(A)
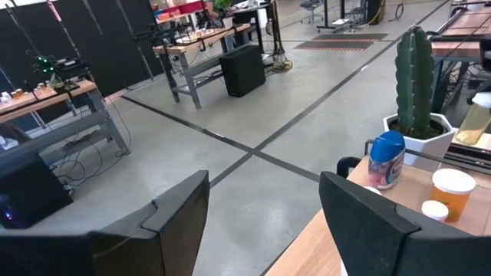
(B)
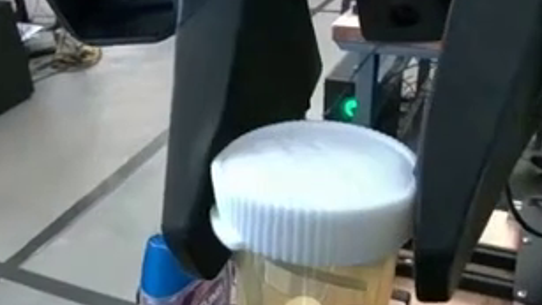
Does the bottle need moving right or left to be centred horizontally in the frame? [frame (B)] right
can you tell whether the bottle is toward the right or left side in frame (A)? right
